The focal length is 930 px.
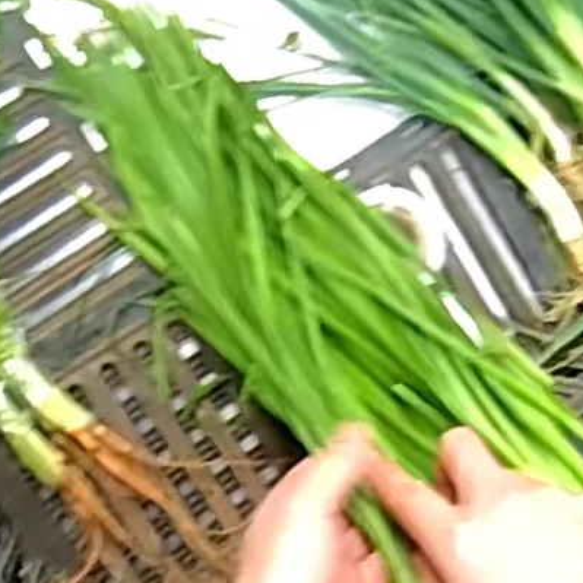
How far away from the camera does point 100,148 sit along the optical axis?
0.539 m

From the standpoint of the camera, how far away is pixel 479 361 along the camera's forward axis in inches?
18.62

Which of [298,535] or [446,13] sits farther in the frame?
[446,13]

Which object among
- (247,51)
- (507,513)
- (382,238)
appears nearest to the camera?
(507,513)

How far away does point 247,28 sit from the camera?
567 millimetres

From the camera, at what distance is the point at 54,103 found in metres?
0.535

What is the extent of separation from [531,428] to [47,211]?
29.4cm

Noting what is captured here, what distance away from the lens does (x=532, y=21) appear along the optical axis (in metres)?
0.540

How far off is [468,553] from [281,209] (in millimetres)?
223

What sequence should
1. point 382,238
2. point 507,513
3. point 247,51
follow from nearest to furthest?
point 507,513
point 382,238
point 247,51

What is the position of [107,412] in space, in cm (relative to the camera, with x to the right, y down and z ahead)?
(-10.7, 7.0, 53.8)

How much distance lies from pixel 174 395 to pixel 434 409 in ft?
0.517

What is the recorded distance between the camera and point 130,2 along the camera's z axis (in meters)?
0.551

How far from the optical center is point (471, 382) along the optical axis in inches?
18.59

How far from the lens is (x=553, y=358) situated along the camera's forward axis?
57.8 cm

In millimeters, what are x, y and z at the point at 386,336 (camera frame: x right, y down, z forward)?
(50, 24, 485)

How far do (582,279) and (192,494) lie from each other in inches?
10.84

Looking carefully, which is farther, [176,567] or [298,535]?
[176,567]

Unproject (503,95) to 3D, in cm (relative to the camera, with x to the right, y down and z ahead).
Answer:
(13.1, -12.1, 57.5)

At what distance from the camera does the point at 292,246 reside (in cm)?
51.2

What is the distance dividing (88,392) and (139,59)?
0.196m

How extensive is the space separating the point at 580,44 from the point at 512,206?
10.6cm

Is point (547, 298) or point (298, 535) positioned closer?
point (298, 535)
